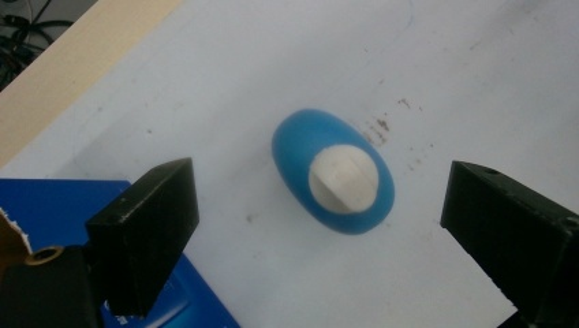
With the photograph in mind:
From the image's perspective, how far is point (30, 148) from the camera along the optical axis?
1.181 ft

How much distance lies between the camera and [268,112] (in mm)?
335

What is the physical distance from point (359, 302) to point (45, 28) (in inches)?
56.42

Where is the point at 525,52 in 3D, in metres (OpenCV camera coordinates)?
(0.251, -0.119, 0.313)

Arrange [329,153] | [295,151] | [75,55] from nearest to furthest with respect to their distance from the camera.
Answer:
1. [329,153]
2. [295,151]
3. [75,55]

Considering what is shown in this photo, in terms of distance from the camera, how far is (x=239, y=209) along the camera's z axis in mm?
334

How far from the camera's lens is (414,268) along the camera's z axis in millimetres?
316

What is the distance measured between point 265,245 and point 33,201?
20.7 cm

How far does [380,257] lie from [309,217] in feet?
0.286

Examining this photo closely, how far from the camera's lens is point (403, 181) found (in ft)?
1.049

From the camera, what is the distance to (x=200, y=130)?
0.341m

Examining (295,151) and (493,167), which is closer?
(295,151)

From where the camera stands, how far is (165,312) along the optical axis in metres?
0.250

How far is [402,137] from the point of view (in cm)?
32.1

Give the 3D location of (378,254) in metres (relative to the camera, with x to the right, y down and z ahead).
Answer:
(0.096, 0.098, 0.319)

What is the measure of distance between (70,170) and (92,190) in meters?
0.112

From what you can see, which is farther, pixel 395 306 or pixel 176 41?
pixel 176 41

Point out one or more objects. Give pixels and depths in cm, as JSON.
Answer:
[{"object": "bottle", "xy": [333, 171], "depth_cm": 13.2}]
